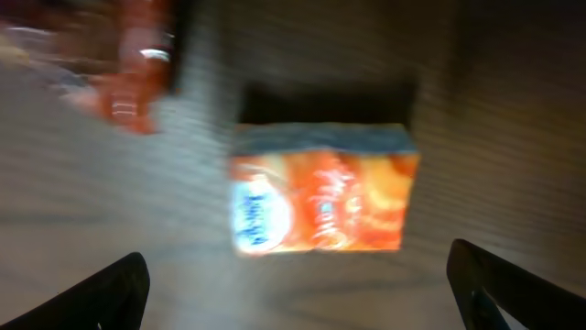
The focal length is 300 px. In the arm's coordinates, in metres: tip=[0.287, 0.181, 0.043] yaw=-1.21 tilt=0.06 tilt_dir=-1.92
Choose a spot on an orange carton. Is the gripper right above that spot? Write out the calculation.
Orange carton: at (320, 187)
Going straight down, the gripper lands at: (287, 233)
Error right in the picture ~ 0.011 m
Error up in the picture ~ 0.018 m
Picture right, in the arm's axes = (cos(yaw), sin(yaw)) = (cos(-1.21), sin(-1.21)) = (0.353, -0.936)
Picture up, in the arm's axes = (-sin(yaw), cos(yaw)) = (0.936, 0.353)
Move = error right * picture right + error up * picture up = 0.011 * (0.353, -0.936) + 0.018 * (0.936, 0.353) = (0.021, -0.004) m
Goal = tip + move = (0.287, 0.181) + (0.021, -0.004) = (0.308, 0.177) m
Distance to move = sqrt(0.021**2 + (-0.004)**2) = 0.021 m
Lined up (within 0.02 m)? 0.021 >= 0.02, so no
